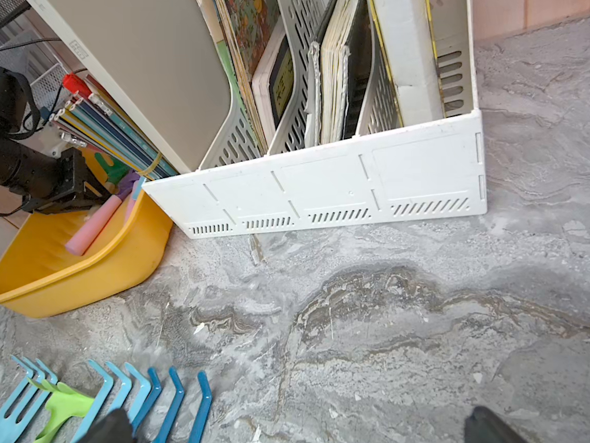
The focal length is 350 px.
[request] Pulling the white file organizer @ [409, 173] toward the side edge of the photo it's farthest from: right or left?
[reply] left
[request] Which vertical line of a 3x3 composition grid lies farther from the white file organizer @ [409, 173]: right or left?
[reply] left
